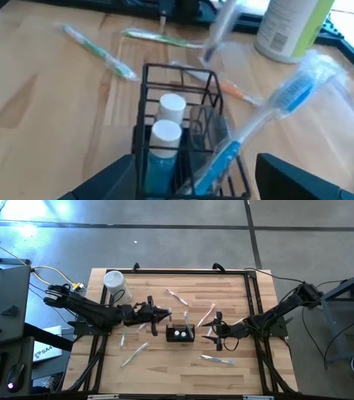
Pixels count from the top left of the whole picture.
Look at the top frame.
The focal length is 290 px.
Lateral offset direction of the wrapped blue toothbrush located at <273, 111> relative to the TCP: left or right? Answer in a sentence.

In the photo, the wrapped blue toothbrush located at <273, 111> is found to the right of the gripper.

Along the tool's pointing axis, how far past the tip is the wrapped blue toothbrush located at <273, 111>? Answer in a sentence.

The approach depth from the fingertips to the wrapped blue toothbrush located at <273, 111> is about 75 millimeters.

